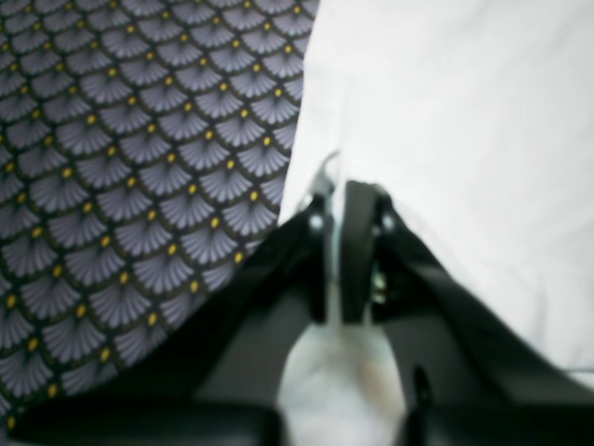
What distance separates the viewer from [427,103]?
222 mm

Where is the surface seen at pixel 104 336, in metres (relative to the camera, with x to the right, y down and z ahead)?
(-0.102, 0.061, 0.195)

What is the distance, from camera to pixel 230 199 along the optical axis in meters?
0.217

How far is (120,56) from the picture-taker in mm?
264

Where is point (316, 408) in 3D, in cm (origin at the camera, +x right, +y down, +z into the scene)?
(1.0, 9.3, 16.7)

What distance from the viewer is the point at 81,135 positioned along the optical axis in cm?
24.2

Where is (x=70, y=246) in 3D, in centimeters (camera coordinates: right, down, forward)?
(-13.0, 1.4, 21.4)

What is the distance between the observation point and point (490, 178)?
197 mm

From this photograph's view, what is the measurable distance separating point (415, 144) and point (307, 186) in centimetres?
7.6

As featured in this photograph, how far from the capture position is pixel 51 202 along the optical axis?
22.6 centimetres

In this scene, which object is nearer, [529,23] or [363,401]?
[363,401]

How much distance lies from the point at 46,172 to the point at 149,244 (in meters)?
0.086

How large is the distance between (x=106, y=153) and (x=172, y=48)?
0.311 ft

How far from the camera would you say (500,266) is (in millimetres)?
176

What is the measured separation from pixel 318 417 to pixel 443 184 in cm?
14.9

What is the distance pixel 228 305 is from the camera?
69 mm

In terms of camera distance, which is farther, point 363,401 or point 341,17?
point 341,17

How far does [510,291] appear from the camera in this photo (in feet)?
0.561

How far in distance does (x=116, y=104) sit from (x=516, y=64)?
28.5cm

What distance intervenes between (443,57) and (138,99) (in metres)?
0.219

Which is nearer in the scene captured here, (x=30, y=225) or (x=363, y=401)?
(x=363, y=401)
